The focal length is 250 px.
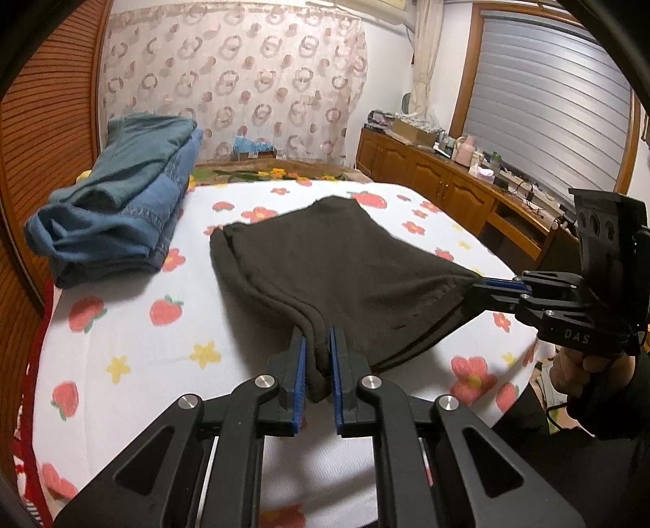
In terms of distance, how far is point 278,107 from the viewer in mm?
1725

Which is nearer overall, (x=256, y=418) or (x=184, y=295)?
(x=256, y=418)

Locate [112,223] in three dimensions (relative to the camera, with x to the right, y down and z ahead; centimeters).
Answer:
(-18.4, -4.4, 16.5)

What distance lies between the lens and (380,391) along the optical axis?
0.227ft

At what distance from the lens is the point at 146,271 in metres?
0.23

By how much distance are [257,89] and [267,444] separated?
217.7 centimetres

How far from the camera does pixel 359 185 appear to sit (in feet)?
1.70

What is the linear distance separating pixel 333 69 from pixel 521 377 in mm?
2323

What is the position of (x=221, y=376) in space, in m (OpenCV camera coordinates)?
(-0.070, 0.076, 0.162)

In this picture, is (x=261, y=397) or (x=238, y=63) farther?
(x=238, y=63)

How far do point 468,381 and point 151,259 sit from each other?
0.33 metres

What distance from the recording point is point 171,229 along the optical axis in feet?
0.88

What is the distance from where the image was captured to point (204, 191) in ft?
1.28

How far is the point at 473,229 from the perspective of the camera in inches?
50.63

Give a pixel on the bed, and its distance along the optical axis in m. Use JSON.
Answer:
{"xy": [134, 341], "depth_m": 0.163}

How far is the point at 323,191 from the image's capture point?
1.487 ft

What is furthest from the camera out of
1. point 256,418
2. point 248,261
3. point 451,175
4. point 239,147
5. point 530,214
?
point 239,147

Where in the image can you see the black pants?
[345,259]

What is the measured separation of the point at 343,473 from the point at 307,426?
0.04 meters
